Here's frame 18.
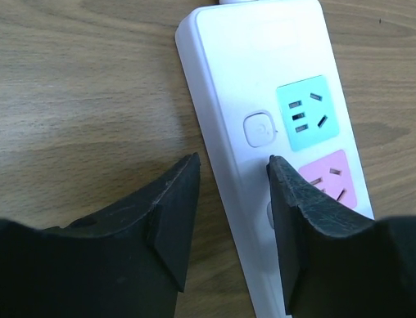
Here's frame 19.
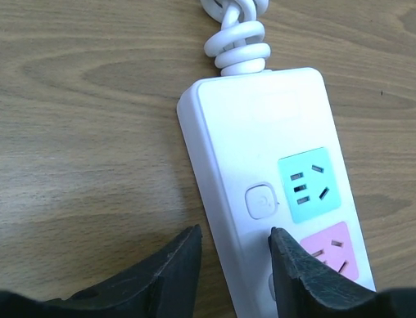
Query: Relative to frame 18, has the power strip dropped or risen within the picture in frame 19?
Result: Dropped.
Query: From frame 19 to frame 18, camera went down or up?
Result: Down.
